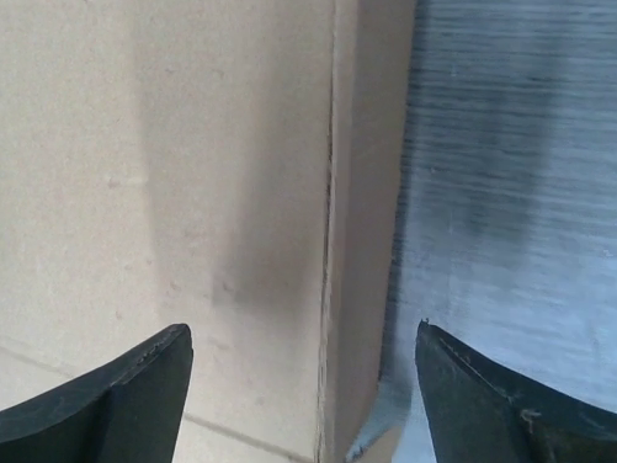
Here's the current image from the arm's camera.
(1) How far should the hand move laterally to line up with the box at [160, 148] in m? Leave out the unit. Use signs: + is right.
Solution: -0.043
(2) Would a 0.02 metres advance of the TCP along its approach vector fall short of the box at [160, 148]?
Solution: yes
